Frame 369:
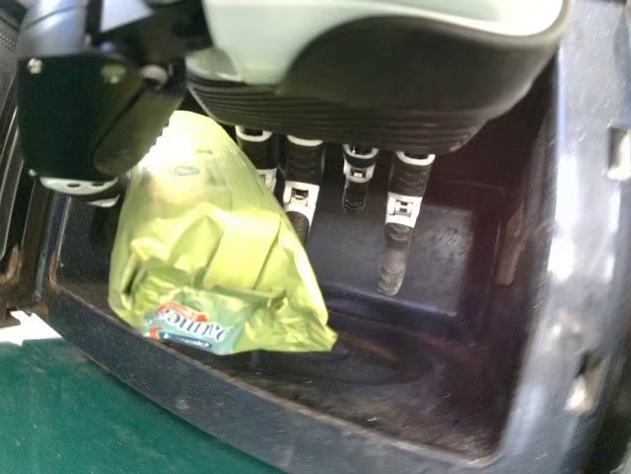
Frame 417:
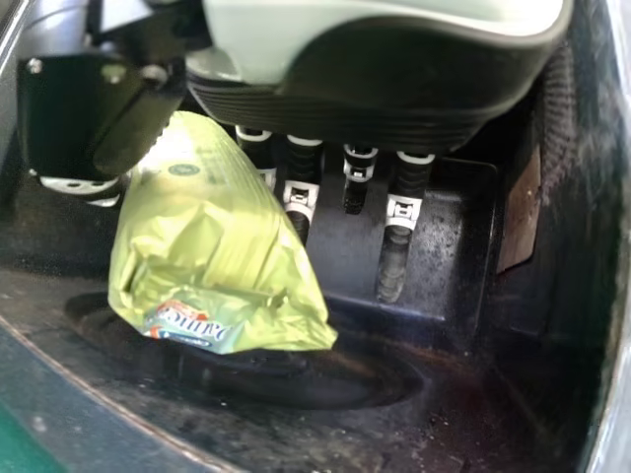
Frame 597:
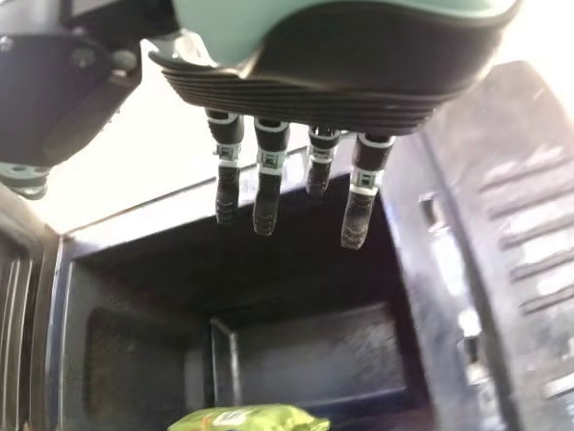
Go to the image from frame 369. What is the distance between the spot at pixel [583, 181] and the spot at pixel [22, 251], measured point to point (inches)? 13.7
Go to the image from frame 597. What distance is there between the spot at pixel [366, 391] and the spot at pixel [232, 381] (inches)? 7.3
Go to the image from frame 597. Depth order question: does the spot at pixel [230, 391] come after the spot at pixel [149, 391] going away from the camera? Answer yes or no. yes
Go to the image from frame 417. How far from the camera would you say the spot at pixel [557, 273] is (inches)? 4.0
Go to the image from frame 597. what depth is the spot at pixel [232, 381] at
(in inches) 18.3
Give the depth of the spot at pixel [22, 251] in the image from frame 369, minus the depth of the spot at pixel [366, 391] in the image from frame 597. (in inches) -8.2
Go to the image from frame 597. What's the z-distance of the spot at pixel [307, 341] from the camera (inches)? 18.8
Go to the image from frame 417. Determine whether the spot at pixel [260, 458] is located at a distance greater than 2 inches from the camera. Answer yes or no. yes
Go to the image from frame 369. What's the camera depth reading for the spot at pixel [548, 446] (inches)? 4.2
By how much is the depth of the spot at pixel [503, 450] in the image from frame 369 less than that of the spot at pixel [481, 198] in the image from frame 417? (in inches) 8.3
